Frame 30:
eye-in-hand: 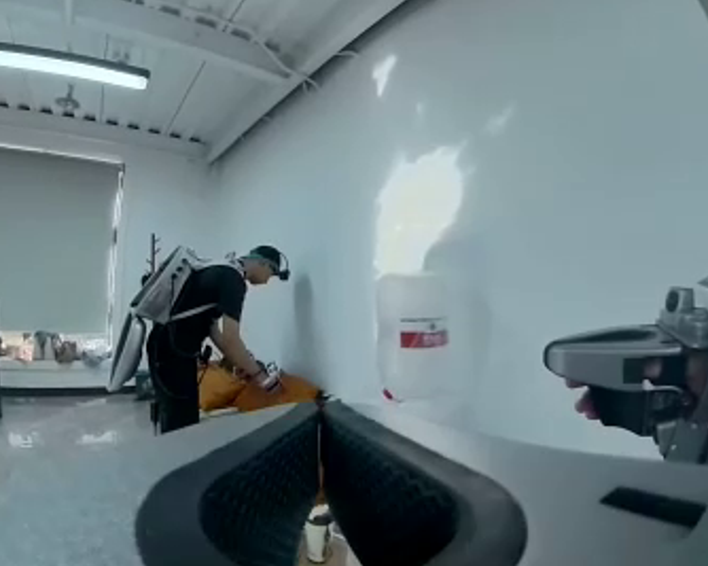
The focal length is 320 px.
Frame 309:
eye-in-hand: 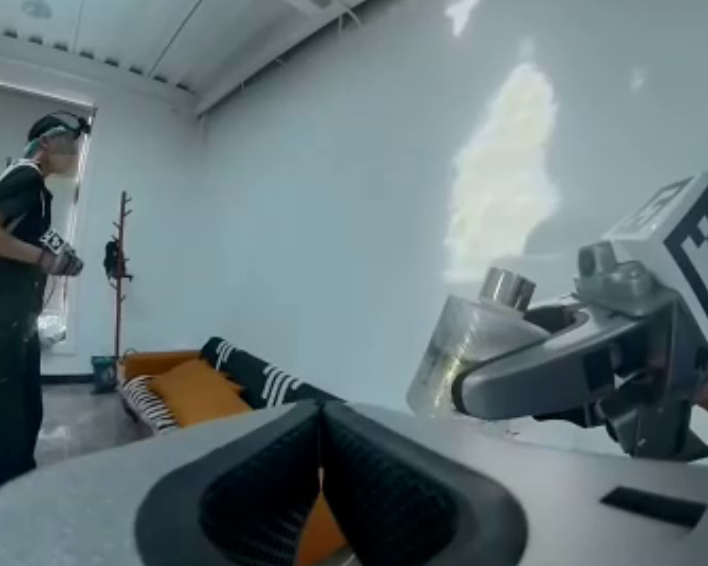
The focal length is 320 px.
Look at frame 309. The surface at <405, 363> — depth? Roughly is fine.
1.3 metres
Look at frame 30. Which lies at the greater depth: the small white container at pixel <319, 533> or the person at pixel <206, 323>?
the person
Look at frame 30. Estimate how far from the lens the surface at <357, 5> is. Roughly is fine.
1.4 metres
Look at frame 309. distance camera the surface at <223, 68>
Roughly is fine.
2.3 metres
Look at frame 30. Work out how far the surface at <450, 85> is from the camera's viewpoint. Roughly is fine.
1.3 metres
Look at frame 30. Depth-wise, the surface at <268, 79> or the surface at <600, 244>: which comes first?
the surface at <600, 244>
